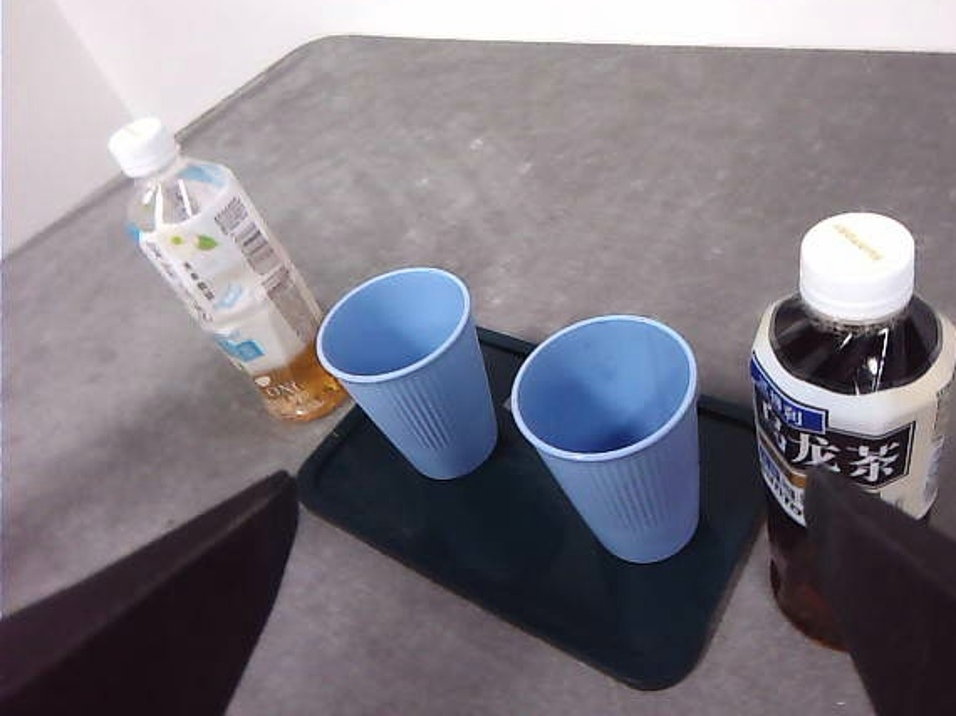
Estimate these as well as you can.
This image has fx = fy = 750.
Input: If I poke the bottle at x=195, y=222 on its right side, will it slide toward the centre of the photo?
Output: No.
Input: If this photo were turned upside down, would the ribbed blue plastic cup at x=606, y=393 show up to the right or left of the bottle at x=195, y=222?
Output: Left.
